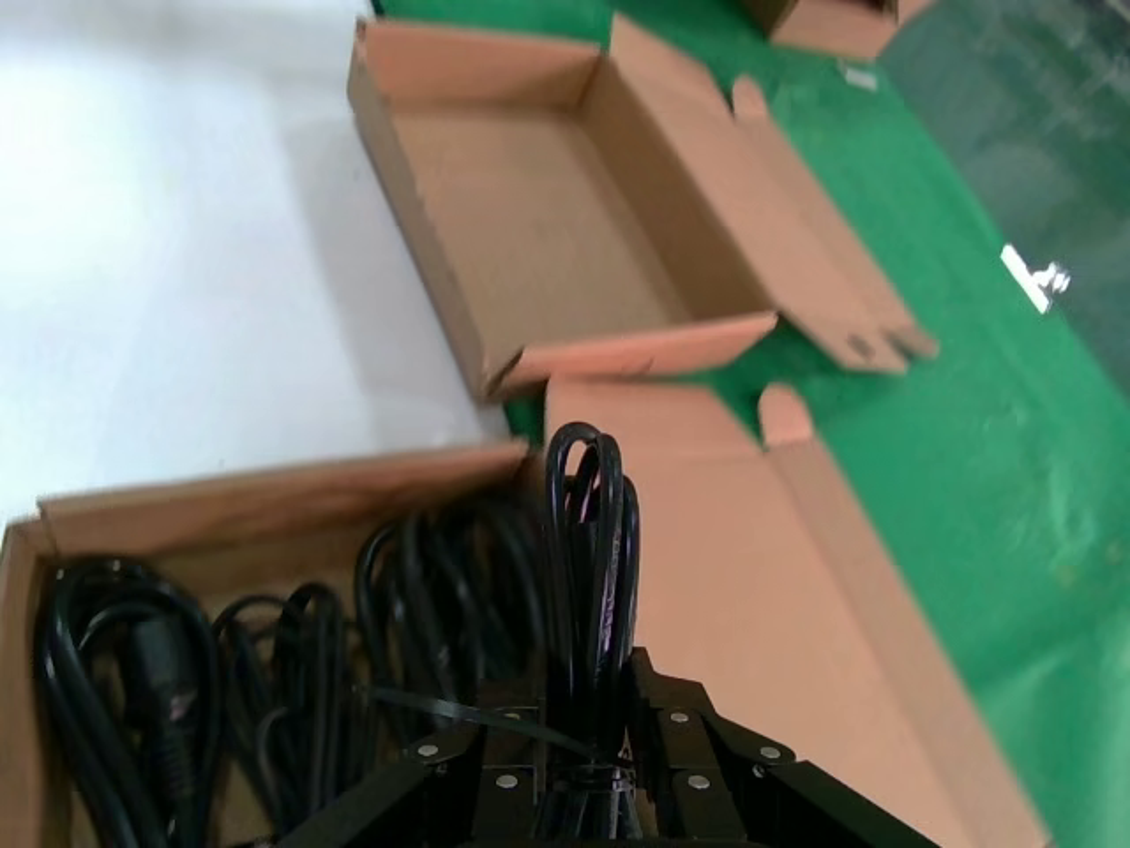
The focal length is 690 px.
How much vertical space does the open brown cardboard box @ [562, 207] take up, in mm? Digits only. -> 57
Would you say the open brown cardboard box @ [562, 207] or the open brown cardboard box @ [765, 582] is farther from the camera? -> open brown cardboard box @ [562, 207]
